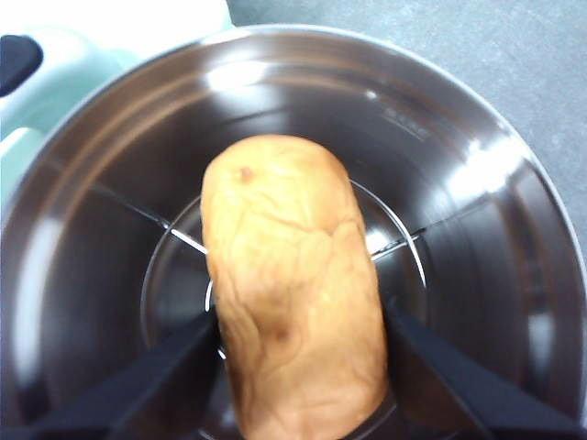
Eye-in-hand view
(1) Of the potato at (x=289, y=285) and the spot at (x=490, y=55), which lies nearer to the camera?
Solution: potato at (x=289, y=285)
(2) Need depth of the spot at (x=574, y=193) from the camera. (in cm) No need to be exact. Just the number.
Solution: 27
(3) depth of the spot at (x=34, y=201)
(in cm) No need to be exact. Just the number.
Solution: 10
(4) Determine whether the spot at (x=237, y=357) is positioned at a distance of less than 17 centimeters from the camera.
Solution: yes
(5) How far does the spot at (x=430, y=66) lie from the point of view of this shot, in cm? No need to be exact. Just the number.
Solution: 11
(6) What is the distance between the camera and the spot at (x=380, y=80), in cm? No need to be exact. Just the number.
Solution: 12
